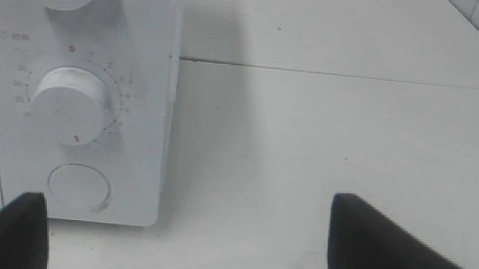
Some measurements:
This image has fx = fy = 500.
- Camera view: the round door button left or right of the gripper?
- The round door button? left.
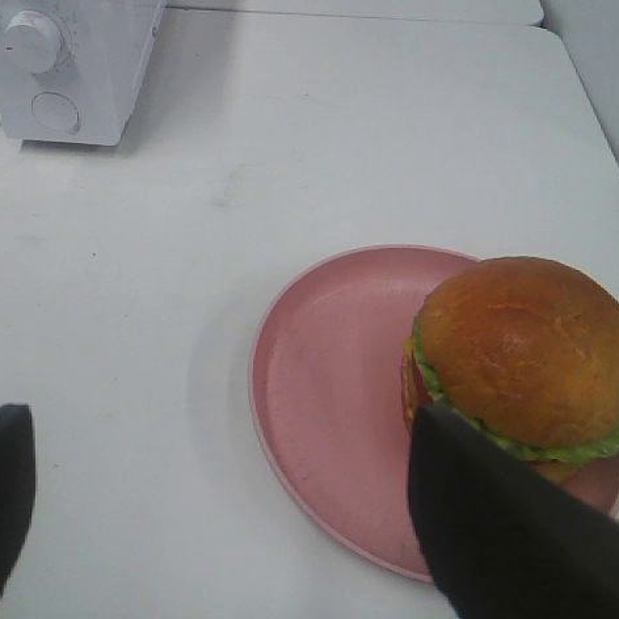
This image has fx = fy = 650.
- Camera view: the burger at (526, 350) left or right of the gripper?
- The burger at (526, 350)? right.
